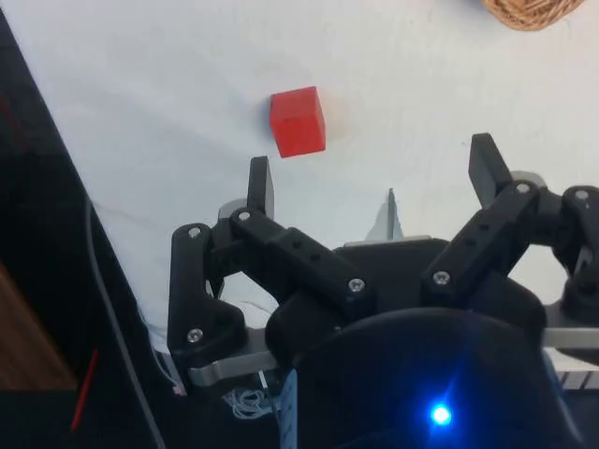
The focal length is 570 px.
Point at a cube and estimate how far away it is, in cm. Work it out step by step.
Location: (298, 123)
Opposite edges: (290, 91), (303, 154)
Apparent size = sqrt((303 - 290)^2 + (154 - 91)^2) = 64 px
Physical size ≈ 6.8 cm
Depth = focal length * physical size / apparent size = 570 * 6.8 / 64 = 60.6 cm
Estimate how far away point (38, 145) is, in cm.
160.8
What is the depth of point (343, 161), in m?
0.672
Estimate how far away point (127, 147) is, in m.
0.666
